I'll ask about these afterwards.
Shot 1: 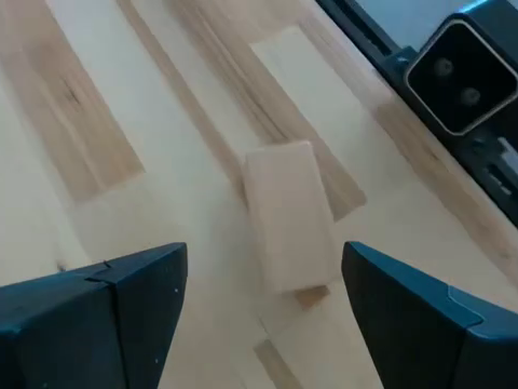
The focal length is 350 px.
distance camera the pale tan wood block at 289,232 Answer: Measured from the camera, the pale tan wood block at 289,232 is 14.3 cm away.
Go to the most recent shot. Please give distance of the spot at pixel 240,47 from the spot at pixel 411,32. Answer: The distance separating the spot at pixel 240,47 and the spot at pixel 411,32 is roughly 10.1 cm.
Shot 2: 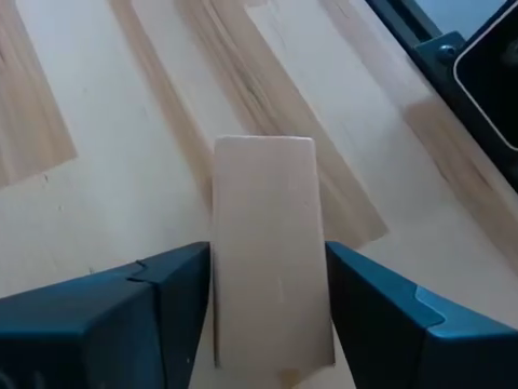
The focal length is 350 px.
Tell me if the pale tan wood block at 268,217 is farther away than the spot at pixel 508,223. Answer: No
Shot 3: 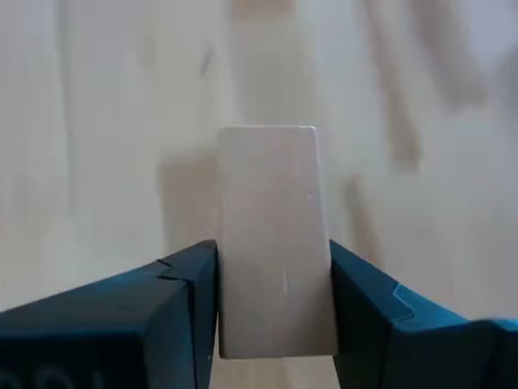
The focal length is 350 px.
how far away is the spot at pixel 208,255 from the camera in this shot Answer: The photo places the spot at pixel 208,255 at a depth of 9.0 cm.
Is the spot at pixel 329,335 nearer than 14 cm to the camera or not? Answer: Yes
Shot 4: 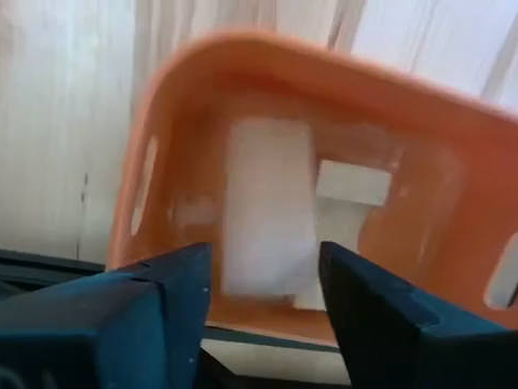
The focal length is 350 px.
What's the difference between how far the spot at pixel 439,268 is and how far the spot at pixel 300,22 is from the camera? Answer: The additional distance from the camera to the spot at pixel 439,268, beyond the spot at pixel 300,22, is 3.9 cm.
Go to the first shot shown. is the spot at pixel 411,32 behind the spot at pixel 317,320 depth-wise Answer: Yes
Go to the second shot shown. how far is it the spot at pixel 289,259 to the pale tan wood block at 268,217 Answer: The 3D distance between the spot at pixel 289,259 and the pale tan wood block at 268,217 comes to 1.3 cm.
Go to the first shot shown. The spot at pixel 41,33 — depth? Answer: The estimated depth of the spot at pixel 41,33 from the camera is 19.4 cm.
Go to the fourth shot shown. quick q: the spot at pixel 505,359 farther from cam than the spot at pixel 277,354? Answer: No
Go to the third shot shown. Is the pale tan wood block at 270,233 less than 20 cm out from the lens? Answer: Yes
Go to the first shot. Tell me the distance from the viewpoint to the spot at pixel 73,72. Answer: The spot at pixel 73,72 appears at a camera distance of 18.8 cm.
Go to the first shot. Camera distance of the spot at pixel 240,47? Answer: The distance from the camera to the spot at pixel 240,47 comes out to 20.2 cm.
